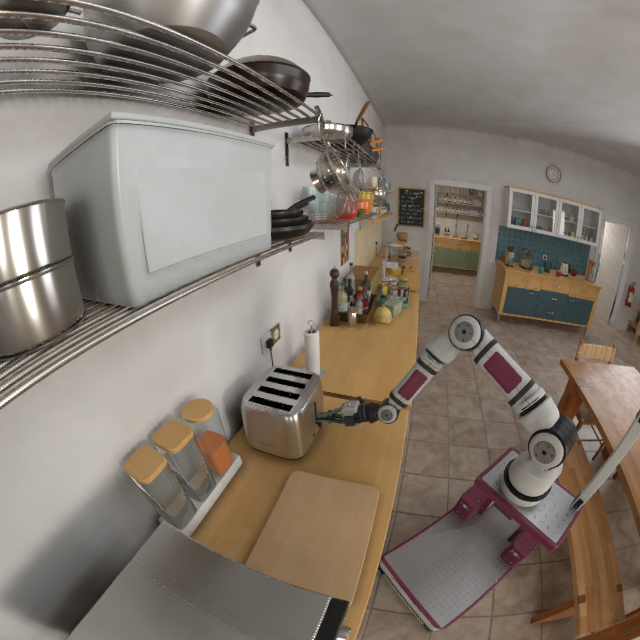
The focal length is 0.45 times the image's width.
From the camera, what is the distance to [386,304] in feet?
6.65

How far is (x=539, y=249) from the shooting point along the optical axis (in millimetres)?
3766

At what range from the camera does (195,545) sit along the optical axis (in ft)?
1.23

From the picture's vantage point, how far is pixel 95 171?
0.26 meters

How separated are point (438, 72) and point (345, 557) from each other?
3308mm

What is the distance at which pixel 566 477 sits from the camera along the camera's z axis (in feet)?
3.41

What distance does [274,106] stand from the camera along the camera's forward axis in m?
0.66

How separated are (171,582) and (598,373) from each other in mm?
2592

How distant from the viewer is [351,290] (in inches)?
84.88

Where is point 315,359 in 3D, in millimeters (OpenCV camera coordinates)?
(-22, 189, 1358)

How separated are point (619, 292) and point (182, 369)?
682.0cm

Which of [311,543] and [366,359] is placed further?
[366,359]

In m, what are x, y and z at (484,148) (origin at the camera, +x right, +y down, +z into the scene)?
(2.634, -2.746, 3.474)

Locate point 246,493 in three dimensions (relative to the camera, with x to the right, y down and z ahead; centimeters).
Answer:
(-24.0, 56.6, 79.4)

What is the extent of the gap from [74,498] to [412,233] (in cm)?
496.9

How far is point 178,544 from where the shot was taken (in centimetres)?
37.1

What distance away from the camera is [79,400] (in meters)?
0.44

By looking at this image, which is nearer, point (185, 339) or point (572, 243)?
point (185, 339)

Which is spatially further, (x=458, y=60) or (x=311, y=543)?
(x=458, y=60)

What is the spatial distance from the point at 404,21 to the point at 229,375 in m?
2.33

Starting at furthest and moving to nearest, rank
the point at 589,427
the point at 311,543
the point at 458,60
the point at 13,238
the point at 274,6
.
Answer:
the point at 589,427 → the point at 458,60 → the point at 274,6 → the point at 311,543 → the point at 13,238

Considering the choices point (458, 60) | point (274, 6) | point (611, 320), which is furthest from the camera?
point (611, 320)

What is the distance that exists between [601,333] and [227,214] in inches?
241.01
